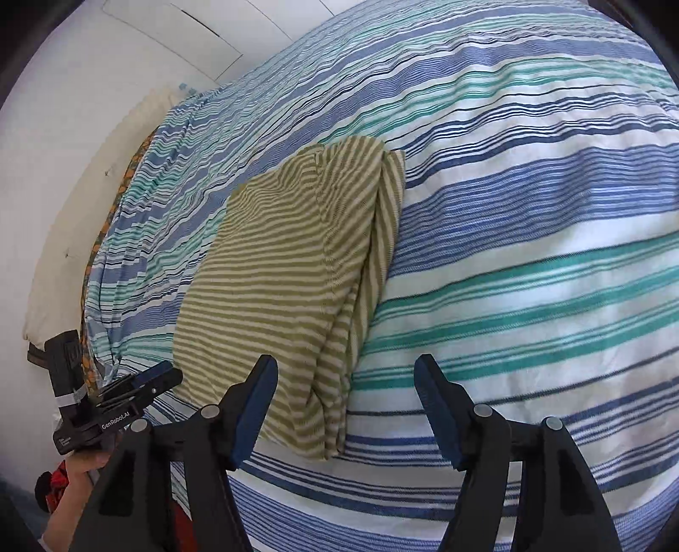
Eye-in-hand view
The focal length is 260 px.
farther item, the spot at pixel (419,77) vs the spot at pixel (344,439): spot at pixel (419,77)
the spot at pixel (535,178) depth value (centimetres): 10
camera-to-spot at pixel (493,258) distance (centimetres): 11
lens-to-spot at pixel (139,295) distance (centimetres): 53
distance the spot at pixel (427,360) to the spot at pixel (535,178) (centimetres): 11
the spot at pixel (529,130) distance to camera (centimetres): 11
